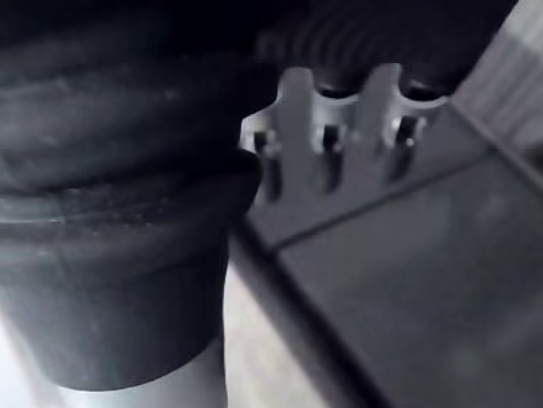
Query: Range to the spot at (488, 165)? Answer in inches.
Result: 20.5 inches.
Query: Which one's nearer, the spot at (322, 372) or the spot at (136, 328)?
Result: The spot at (136, 328).
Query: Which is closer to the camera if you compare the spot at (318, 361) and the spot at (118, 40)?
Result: The spot at (118, 40).
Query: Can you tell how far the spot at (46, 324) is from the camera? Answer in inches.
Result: 2.4 inches.
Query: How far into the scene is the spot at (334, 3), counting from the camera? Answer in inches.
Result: 2.5 inches.
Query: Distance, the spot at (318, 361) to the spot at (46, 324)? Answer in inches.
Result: 11.3 inches.
